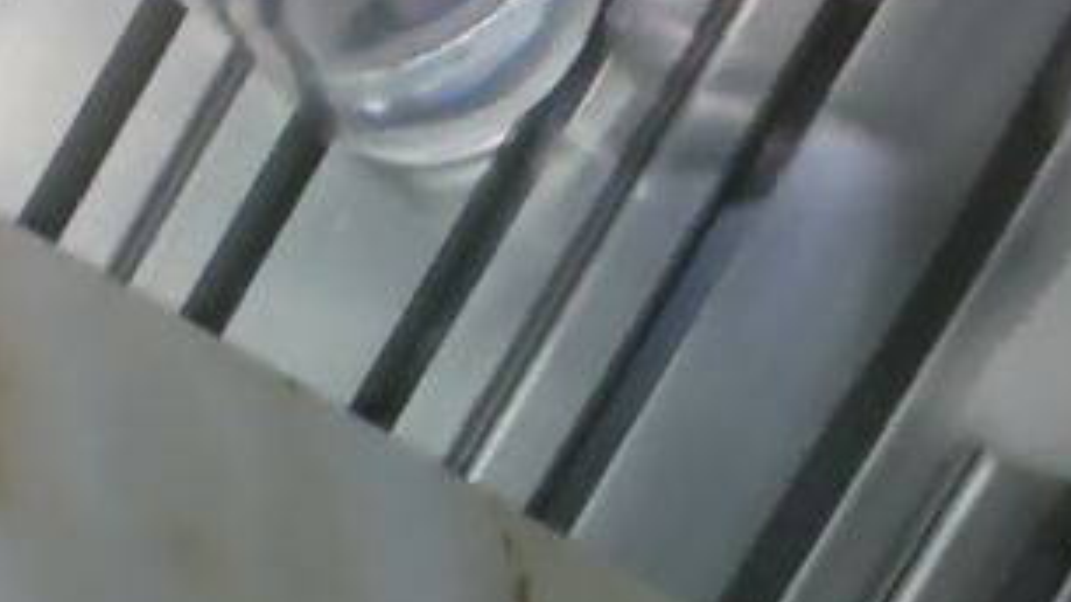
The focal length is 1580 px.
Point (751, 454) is 0.0 cm above the counter.
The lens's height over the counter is 29.5 cm.
